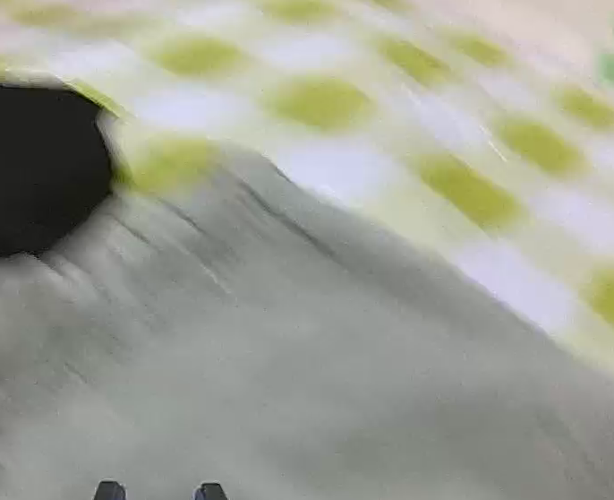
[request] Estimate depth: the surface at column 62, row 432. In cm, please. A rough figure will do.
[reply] 18 centimetres.
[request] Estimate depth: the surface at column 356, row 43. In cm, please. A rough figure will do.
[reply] 48 centimetres.
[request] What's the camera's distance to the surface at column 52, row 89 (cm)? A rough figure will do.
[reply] 32 centimetres.
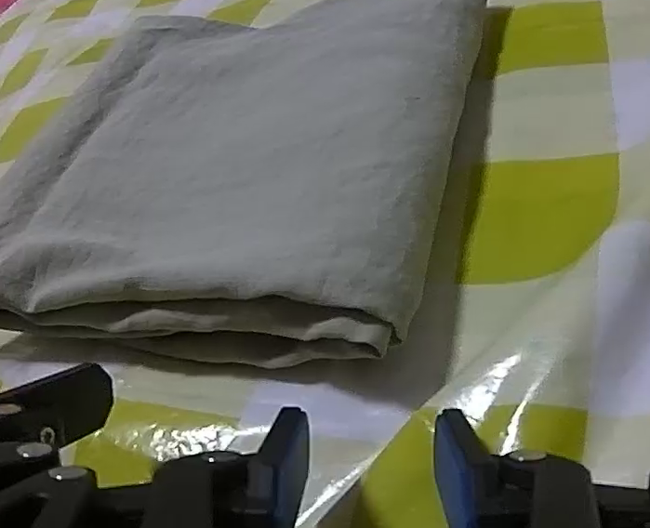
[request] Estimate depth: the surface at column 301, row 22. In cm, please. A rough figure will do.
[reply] 33 centimetres.
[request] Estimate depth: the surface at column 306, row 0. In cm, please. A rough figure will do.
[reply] 43 centimetres.
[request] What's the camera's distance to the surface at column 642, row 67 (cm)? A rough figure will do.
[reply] 25 centimetres.
